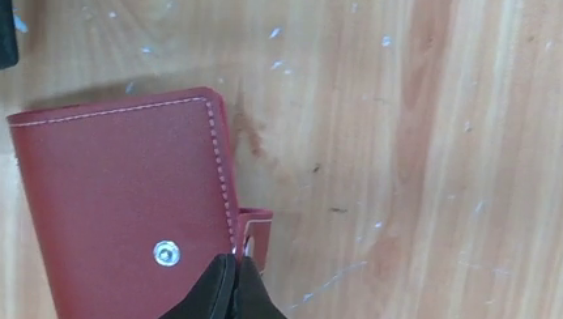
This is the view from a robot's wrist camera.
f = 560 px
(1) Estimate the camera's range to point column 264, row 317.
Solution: Around 9.8 cm.
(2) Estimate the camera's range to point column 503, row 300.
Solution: Around 23.3 cm.
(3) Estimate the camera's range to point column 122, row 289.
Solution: Around 19.4 cm.
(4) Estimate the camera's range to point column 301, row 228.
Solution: Around 21.7 cm.
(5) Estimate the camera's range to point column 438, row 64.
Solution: Around 21.1 cm.
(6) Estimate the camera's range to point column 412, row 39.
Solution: Around 20.8 cm.
